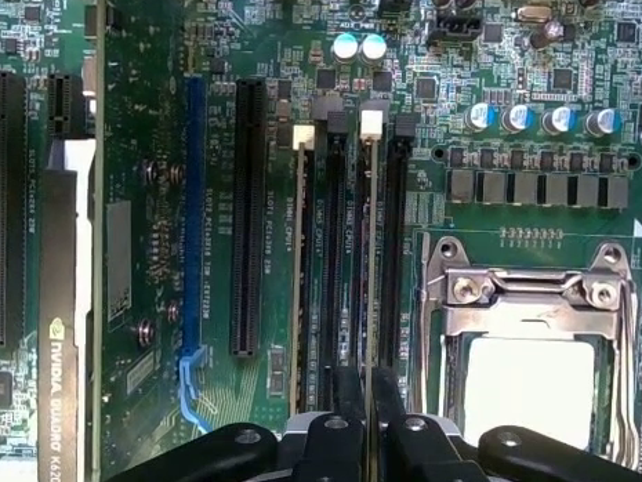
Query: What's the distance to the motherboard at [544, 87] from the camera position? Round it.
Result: approximately 18 centimetres
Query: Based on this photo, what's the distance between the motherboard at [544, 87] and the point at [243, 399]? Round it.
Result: approximately 15 centimetres
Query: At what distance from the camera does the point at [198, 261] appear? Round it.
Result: approximately 18 centimetres
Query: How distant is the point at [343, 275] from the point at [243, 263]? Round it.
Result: approximately 3 centimetres
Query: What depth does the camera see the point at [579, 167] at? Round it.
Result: approximately 18 centimetres
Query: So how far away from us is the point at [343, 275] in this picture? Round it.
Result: approximately 18 centimetres
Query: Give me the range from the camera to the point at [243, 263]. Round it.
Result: approximately 18 centimetres
